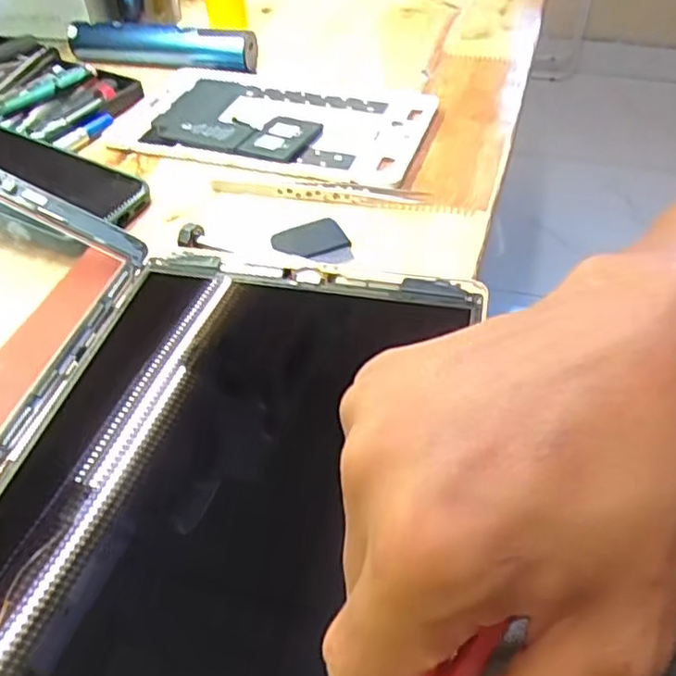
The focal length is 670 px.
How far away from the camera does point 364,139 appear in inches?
17.38

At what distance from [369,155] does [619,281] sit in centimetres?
28.0

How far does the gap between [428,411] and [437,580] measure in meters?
0.037

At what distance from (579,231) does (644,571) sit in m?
1.767

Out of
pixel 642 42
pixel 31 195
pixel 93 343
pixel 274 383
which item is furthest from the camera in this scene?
pixel 642 42

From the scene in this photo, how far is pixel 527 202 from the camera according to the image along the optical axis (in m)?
1.787

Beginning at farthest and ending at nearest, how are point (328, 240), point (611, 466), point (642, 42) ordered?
point (642, 42) → point (328, 240) → point (611, 466)

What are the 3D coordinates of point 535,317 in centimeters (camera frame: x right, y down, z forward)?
(5.0, -0.5, 17.0)

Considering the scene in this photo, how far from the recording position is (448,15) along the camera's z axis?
59.4 cm

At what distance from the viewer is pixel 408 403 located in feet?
0.501

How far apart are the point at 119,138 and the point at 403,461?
37.2 centimetres

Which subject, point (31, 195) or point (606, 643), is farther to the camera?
point (31, 195)

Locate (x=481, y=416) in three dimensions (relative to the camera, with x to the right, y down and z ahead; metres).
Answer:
(0.031, 0.017, 0.145)

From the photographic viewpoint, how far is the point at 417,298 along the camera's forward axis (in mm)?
315

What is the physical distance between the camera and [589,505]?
0.134 meters

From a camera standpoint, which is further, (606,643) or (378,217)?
(378,217)

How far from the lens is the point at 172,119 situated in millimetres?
450

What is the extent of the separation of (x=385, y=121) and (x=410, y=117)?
0.76 inches

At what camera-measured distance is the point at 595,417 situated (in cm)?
14.3

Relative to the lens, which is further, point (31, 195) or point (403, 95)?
point (403, 95)

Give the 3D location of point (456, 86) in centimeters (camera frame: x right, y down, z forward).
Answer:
(8.8, -18.6, 49.7)

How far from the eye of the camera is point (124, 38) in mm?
507

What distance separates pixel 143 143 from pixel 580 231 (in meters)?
1.554
